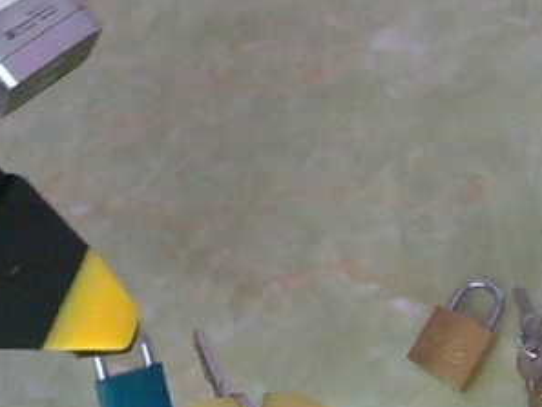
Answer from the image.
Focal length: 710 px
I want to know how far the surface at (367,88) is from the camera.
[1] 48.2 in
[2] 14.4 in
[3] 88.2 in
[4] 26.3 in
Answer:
2
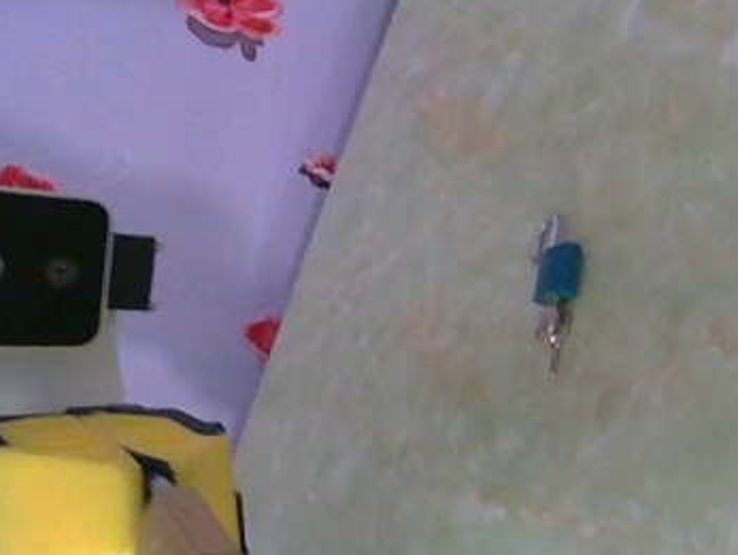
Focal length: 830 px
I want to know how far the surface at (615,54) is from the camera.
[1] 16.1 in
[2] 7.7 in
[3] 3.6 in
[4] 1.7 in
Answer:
1
